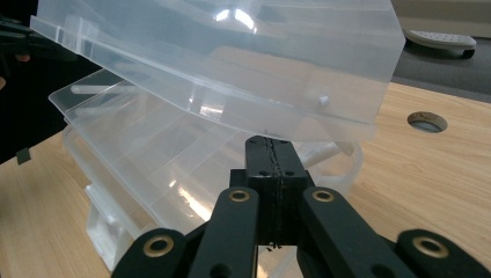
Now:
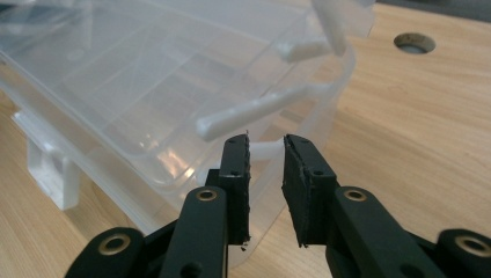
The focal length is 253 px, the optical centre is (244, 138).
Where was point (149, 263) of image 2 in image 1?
on the gripper
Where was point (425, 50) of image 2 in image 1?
[439, 127]
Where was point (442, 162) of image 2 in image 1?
[459, 245]
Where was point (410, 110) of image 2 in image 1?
[424, 189]
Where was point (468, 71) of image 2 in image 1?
[481, 152]
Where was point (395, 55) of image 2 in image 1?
[409, 132]
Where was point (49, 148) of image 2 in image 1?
[111, 220]
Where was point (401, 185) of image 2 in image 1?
hidden
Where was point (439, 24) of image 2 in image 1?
[450, 105]
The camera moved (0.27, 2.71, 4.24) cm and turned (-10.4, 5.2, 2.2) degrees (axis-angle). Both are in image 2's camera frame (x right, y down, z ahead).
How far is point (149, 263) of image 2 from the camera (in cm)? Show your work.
Same point in image 1: it moves with the camera, so can't triangulate
Estimated depth ≈ 6.1 cm
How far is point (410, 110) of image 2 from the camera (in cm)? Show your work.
Same point in image 1: (424, 189)
Lens distortion: small
With the camera's turn undone = (424, 189) rotated by (10.4, -5.2, -2.2) degrees = (390, 135)
Shift in y = 135 − 110 = 25 px
Pixels from centre = 135 − 138 = -3 px
Depth = (focal length × move down − pixels from centre × move ahead) ÷ shift = (253 × 2.71 − (-3) × 4.24) ÷ 25 = (685.63 − (-12.72)) ÷ 25 = 698.35 ÷ 25 = 27.9 cm
